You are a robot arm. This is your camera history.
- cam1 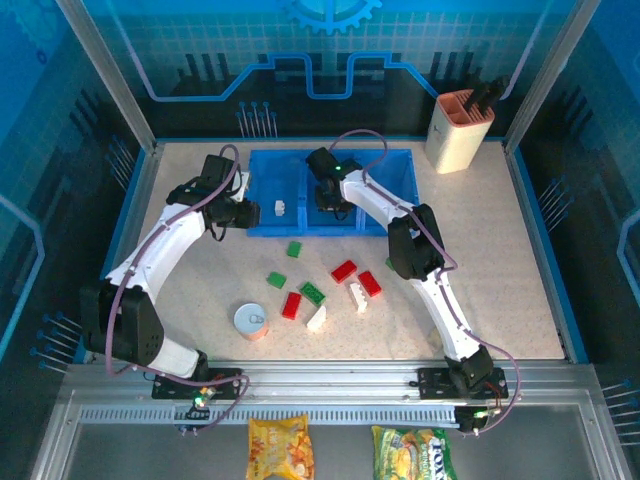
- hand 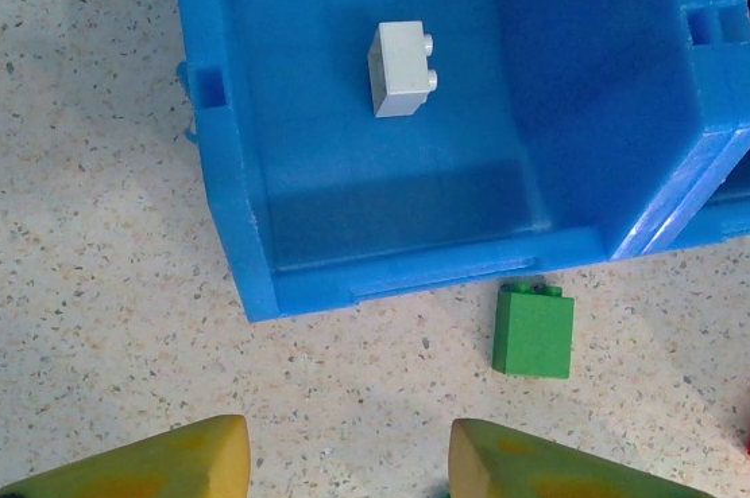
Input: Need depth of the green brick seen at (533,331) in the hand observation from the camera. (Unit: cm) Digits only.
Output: 24.2
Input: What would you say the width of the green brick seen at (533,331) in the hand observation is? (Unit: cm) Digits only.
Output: 3.5
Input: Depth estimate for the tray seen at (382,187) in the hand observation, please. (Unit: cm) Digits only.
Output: 25.1
